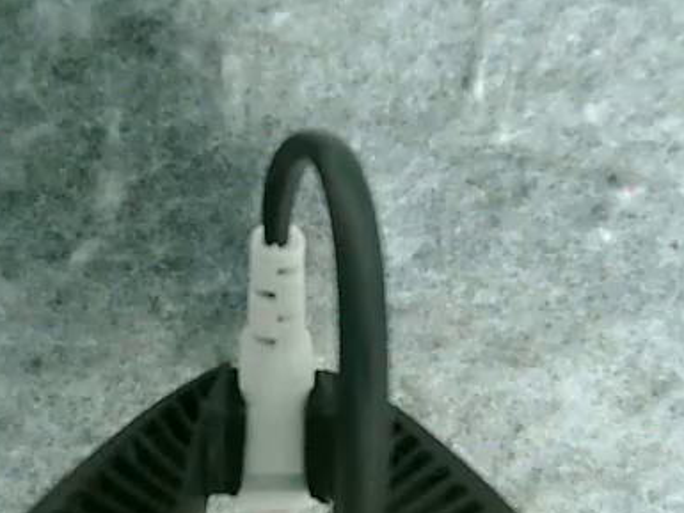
Of the point at 169,295 and the two-prong plug near 276,318, the one nearer the lens is the two-prong plug near 276,318.
Relative to the camera, the point at 670,316 sits at a depth of 15 cm.
In the comparison between the point at 171,48 and the point at 233,448, the closer to the camera is the point at 233,448.
Between the point at 661,189 and the point at 512,382, the distance is 5 cm.
The depth of the point at 512,382 is 15 cm.
The depth of the point at 661,189 is 15 cm.
The z-distance from the camera to the point at 574,508 is 15 cm.
